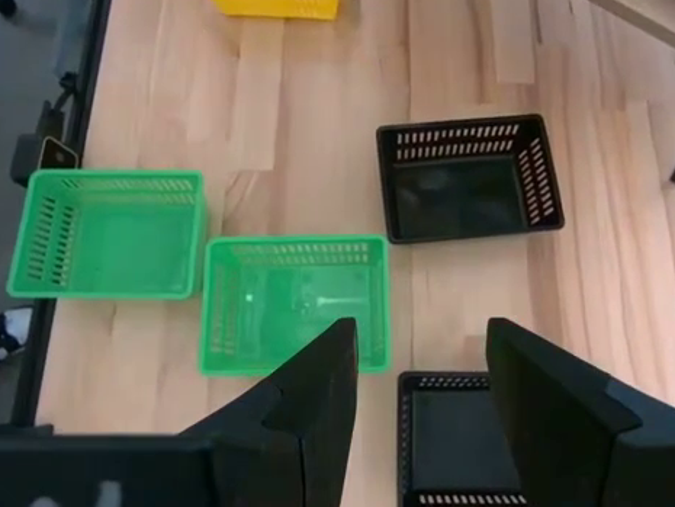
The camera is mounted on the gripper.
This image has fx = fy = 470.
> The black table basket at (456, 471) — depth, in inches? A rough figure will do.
16in
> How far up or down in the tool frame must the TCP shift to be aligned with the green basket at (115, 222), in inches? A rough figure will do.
3in down
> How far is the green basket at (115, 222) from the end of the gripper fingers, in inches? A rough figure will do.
17in
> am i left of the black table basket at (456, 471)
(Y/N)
Y
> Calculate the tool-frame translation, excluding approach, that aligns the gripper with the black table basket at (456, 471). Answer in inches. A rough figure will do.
2in to the right and 10in down
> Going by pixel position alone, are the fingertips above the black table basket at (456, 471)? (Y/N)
Y
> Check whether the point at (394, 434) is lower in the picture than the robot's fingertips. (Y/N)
Y
